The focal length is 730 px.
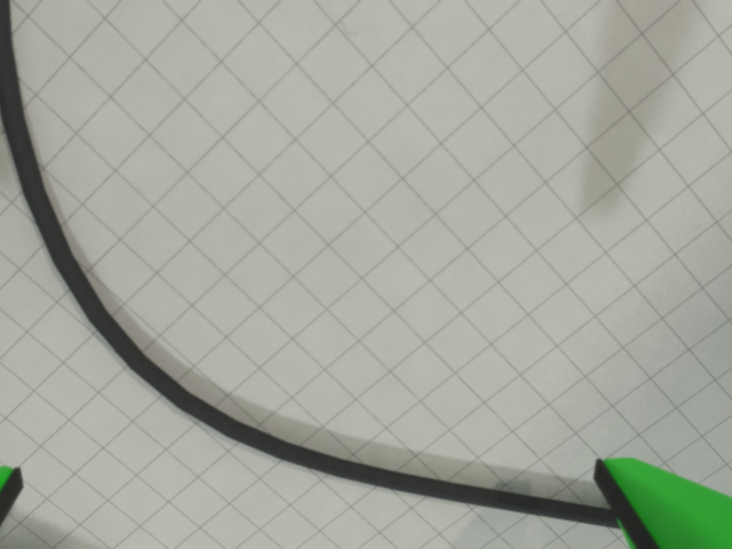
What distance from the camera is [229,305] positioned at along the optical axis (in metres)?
0.15

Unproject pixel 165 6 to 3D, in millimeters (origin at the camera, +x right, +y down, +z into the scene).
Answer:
(-36, -48, 129)

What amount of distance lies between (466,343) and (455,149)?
0.04 meters

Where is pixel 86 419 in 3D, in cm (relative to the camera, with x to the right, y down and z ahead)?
(-6.1, 3.2, 15.6)

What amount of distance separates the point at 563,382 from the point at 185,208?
8.7 cm

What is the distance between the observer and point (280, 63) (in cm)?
13.3

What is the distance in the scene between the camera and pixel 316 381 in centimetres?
15.5

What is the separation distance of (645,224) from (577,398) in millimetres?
40

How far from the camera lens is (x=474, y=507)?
16.8 centimetres

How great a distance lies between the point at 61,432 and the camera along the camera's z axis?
0.514ft

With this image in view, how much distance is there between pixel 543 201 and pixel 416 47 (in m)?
0.04

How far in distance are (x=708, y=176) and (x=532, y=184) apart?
34 mm

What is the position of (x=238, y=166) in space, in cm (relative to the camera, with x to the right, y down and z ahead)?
(-2.5, -2.1, 13.9)

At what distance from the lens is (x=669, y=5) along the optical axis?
0.439ft

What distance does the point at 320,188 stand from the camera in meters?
0.14

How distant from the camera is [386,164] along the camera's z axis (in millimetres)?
141

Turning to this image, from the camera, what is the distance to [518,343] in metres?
0.15
